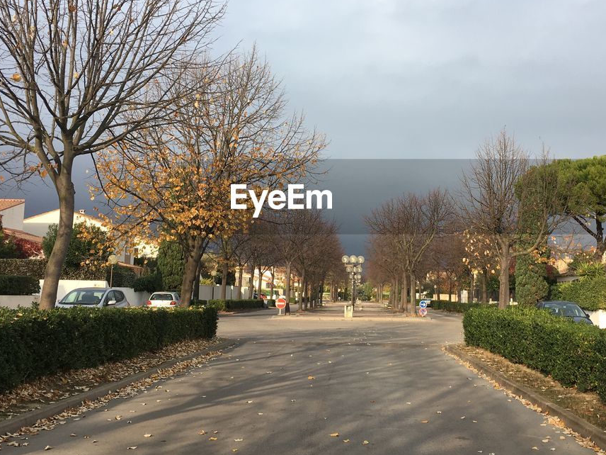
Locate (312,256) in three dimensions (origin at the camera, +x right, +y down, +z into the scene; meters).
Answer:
(0.93, 2.73, 63.28)

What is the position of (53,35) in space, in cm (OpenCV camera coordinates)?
(-467, -361, 1279)

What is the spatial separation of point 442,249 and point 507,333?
181 feet

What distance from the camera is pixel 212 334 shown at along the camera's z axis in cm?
2392

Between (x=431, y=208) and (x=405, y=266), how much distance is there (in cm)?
573

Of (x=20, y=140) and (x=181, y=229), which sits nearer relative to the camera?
(x=20, y=140)

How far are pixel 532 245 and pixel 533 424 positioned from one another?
17.7m

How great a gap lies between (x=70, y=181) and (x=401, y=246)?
48.0m

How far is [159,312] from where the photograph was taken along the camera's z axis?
18.2m

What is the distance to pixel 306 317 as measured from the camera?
4838cm

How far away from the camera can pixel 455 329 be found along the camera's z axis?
117 feet

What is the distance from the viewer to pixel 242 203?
22076mm

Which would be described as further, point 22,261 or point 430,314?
point 430,314

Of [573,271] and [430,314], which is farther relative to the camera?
[430,314]

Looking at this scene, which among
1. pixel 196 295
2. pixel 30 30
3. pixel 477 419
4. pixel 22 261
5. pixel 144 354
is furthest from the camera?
pixel 196 295

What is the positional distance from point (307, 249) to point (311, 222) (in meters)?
2.53

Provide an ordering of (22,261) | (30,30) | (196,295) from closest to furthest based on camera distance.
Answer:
1. (30,30)
2. (22,261)
3. (196,295)

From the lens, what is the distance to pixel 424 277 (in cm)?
7636

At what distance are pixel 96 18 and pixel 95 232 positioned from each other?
13548 millimetres

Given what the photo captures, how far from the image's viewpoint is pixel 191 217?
2042cm

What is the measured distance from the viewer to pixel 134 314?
1596cm

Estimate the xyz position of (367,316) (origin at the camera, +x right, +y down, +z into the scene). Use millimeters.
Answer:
(5073, 6979, 53270)

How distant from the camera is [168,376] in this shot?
14.4 meters
